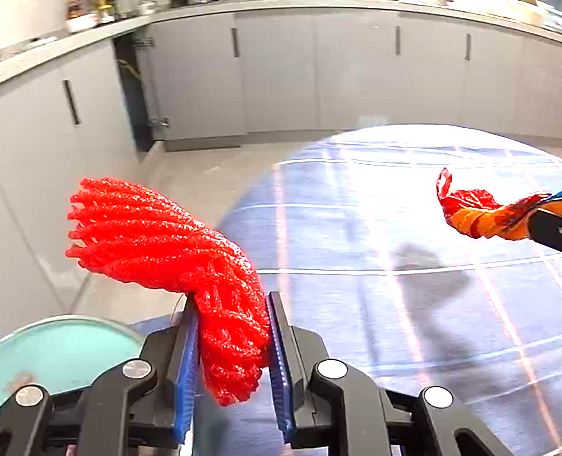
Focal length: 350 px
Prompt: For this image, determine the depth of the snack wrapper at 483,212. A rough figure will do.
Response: Roughly 0.21 metres.

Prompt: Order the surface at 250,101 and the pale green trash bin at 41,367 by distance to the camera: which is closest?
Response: The pale green trash bin at 41,367.

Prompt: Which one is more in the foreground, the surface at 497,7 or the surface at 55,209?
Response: The surface at 55,209.

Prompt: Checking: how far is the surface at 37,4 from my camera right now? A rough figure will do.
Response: Roughly 1.22 metres.

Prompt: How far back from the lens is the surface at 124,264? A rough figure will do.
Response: Roughly 0.12 metres.

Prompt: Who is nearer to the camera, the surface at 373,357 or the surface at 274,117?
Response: The surface at 373,357.

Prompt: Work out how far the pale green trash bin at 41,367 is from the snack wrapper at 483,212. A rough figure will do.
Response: Roughly 0.39 metres.

